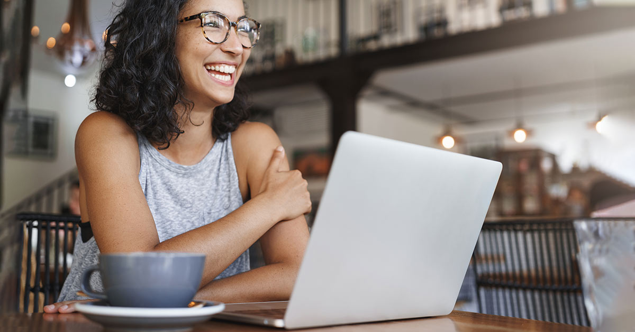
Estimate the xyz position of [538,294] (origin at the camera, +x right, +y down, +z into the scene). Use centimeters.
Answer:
(57, 33, 134)

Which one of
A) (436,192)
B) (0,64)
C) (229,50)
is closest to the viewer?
(436,192)

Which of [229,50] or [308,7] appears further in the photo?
[308,7]

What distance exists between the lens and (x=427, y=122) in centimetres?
890

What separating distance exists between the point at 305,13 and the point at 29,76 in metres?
5.31

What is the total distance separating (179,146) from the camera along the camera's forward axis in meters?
1.12

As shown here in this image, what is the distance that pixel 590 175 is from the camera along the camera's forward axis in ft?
24.6

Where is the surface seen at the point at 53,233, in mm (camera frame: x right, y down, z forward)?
(-623, 159, 1229)

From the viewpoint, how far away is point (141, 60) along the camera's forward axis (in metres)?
1.05

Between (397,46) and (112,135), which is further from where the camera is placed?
(397,46)

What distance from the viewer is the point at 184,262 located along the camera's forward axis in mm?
479

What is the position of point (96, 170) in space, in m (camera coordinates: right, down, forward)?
(-0.37, 0.01, 0.88)

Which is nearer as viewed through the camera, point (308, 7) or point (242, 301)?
point (242, 301)

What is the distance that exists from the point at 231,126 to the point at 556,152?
7920 mm

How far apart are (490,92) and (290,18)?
311cm

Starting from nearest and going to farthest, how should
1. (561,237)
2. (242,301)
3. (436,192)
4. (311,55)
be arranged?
(436,192) < (242,301) < (561,237) < (311,55)

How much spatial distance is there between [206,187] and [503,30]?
472 centimetres

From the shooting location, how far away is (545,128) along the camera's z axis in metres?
8.26

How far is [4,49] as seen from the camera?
2988 millimetres

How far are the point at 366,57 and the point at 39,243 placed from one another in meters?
5.22

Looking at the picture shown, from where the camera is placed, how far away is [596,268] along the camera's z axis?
1.90ft

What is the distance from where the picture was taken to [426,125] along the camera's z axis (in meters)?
8.95

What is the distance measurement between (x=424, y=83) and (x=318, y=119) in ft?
5.93
